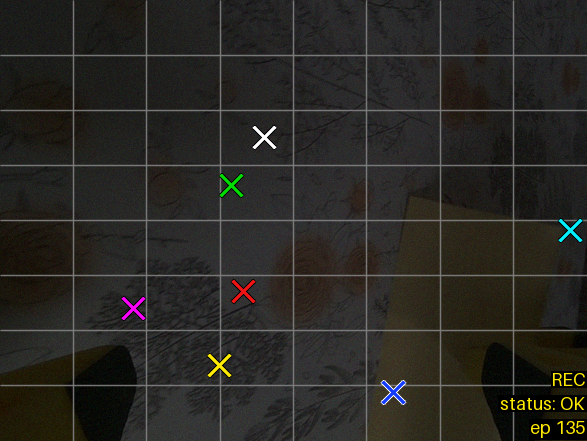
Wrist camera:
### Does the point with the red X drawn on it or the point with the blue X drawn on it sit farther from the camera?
point with the blue X drawn on it

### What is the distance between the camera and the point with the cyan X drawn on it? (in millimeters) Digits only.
502

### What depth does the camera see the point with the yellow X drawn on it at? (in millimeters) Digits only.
148

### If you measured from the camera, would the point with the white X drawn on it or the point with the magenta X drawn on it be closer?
point with the magenta X drawn on it

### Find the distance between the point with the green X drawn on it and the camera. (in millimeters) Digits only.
145

